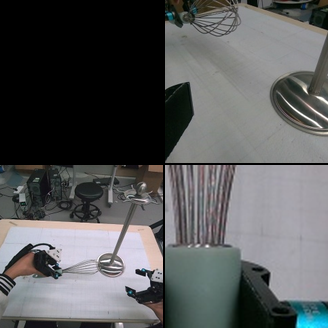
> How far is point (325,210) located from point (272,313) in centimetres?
Roughly 17.2 centimeters.
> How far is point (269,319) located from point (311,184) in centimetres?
Roughly 17.9 centimeters.
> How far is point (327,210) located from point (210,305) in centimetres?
Roughly 17.1 centimeters.
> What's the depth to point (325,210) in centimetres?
The depth is 23.3 centimeters.
